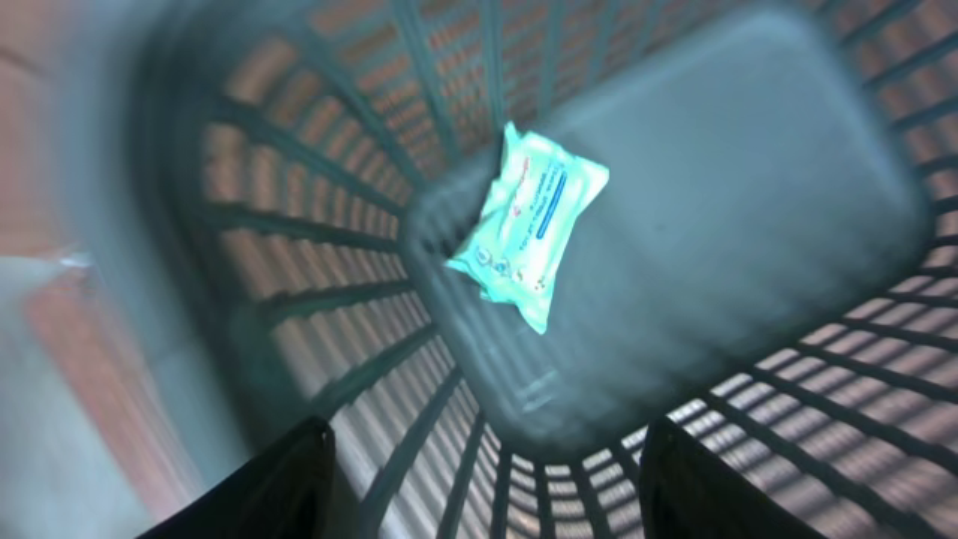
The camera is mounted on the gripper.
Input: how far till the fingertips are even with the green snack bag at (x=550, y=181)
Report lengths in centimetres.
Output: Around 25.5 cm
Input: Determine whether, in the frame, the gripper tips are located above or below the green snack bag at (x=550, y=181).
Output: Below
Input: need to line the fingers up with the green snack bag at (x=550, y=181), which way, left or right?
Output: Right
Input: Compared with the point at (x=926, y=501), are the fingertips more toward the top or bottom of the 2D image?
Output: Top
